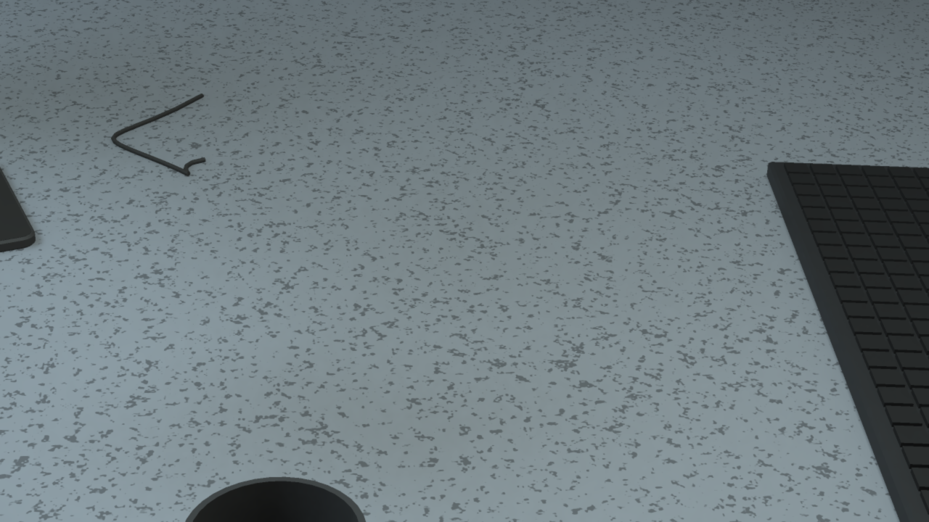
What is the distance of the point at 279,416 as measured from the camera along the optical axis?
0.81 metres

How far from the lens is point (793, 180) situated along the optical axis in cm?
106.4

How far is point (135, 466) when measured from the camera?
2.508 feet

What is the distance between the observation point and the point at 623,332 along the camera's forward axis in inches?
35.47

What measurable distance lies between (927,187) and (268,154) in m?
0.48

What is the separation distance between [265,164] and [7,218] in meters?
0.20

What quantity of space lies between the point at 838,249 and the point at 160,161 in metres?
0.49

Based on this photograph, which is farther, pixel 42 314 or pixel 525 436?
pixel 42 314

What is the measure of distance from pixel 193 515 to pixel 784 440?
13.59 inches

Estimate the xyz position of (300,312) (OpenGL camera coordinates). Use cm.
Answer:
(-10.0, -3.1, -91.0)

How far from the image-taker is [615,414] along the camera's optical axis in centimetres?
82.2

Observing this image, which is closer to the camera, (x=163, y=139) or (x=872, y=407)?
(x=872, y=407)

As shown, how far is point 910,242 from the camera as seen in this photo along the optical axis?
0.98 metres

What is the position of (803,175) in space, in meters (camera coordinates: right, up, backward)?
(0.245, 0.062, -1.074)

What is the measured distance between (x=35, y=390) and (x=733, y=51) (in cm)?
76.4

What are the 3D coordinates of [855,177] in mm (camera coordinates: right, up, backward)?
(281, 60, -1072)

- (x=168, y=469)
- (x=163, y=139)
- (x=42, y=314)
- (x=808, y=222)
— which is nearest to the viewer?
(x=168, y=469)

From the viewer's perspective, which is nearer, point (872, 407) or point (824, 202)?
point (872, 407)

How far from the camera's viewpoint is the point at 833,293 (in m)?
0.92

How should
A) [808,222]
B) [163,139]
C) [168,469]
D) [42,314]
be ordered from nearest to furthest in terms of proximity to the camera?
[168,469] < [42,314] < [808,222] < [163,139]

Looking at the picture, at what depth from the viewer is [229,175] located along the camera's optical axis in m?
1.08

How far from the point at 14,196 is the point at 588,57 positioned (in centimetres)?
53.5

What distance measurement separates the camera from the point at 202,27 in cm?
136.5
